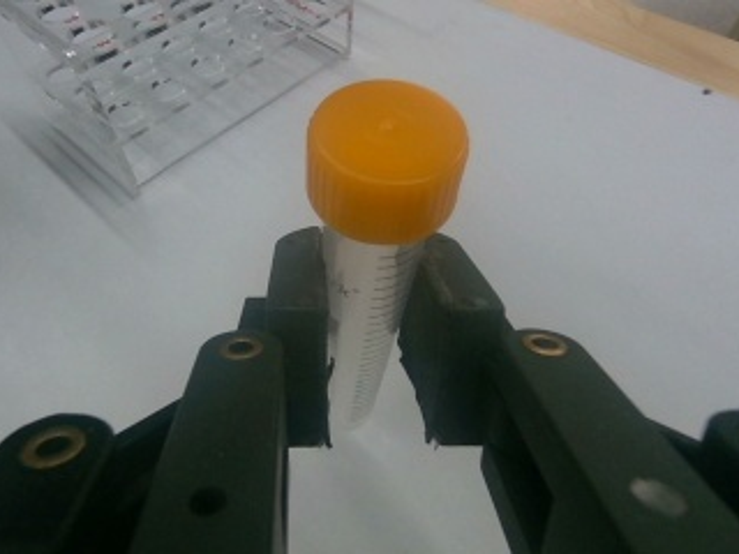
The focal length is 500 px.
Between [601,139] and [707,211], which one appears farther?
[601,139]

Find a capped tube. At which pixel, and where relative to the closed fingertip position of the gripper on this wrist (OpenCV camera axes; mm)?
(370, 312), offset (1, 0, -27)

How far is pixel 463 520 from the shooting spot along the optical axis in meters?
0.162

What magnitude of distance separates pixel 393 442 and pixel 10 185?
219 millimetres

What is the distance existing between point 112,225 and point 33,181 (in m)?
0.055

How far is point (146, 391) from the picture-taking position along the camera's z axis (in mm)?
179

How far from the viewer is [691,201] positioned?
0.798 feet

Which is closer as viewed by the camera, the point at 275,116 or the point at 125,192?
the point at 125,192

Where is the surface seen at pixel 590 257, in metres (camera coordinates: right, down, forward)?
(0.094, -0.008, 0.223)

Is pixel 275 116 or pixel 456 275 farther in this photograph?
pixel 275 116

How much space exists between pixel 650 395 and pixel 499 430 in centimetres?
13.9

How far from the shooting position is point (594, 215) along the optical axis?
23.6 centimetres

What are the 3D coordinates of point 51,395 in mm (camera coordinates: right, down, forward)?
(-117, 44, 176)

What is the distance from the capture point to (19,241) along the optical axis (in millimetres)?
213

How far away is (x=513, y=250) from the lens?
0.732 feet

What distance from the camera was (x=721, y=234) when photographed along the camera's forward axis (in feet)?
0.765

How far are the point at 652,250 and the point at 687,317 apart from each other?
0.033 metres

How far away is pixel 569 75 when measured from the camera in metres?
0.294

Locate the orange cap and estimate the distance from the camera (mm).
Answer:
(389, 160), 57 mm
